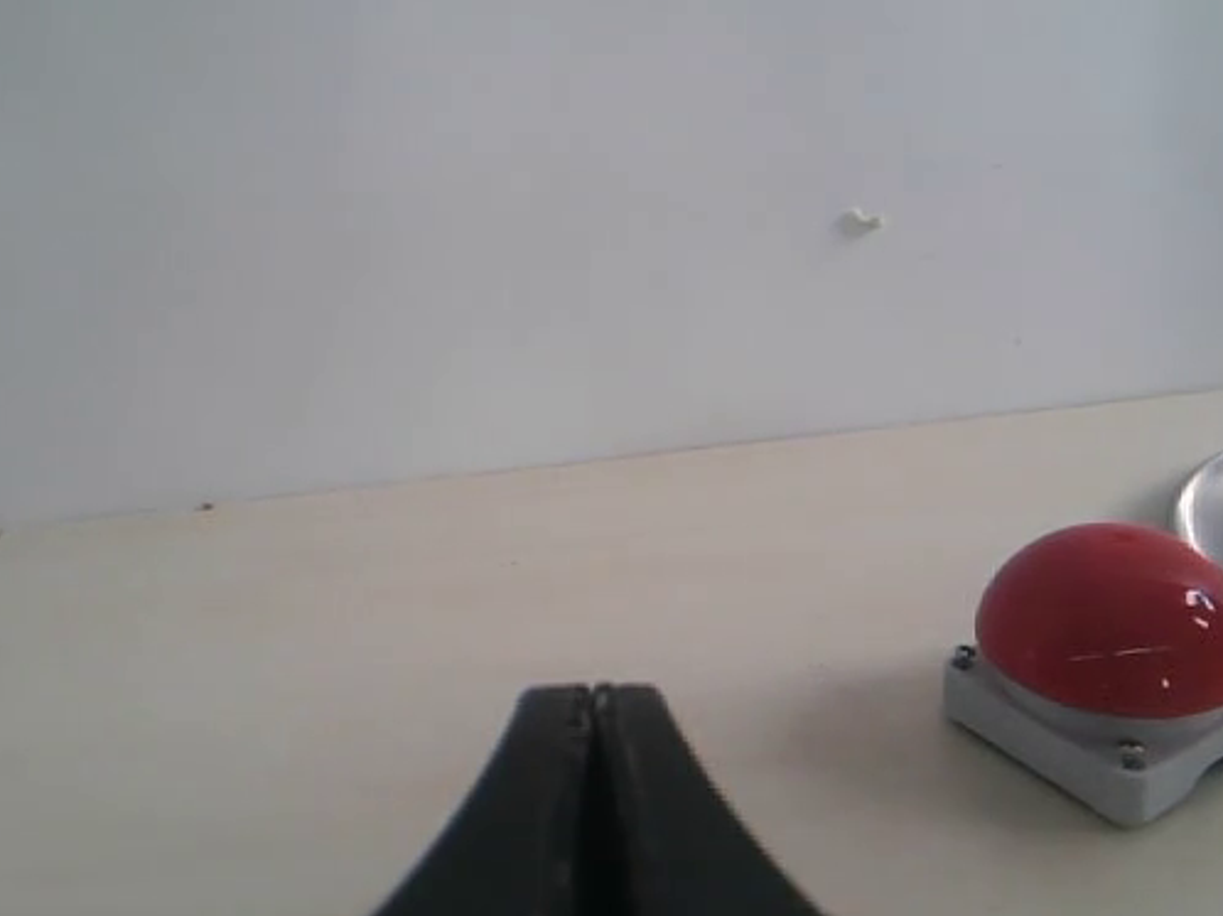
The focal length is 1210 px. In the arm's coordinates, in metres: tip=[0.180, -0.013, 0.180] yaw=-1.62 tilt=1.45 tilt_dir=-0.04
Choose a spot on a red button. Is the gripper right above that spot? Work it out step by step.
Red button: pixel (1116, 629)
Going straight down, the gripper lands: below the image
Gap right in the image ≈ 0.155 m
Gap up in the image ≈ 0.237 m
Image right, in the arm's axes = (cos(yaw), sin(yaw)) = (cos(-1.62), sin(-1.62)) = (-0.049, -0.999)
Image up, in the arm's axes = (-sin(yaw), cos(yaw)) = (0.999, -0.049)
Move = gap right × image right + gap up × image up = 0.155 × (-0.049, -0.999) + 0.237 × (0.999, -0.049) = (0.229, -0.166) m
New position = tip + move = (0.180, -0.013) + (0.229, -0.166) = (0.409, -0.179) m
Length of the move = √(0.229² + (-0.166)²) = 0.283 m
Lined up (within 0.02 m)? 0.283 ≥ 0.02, so no
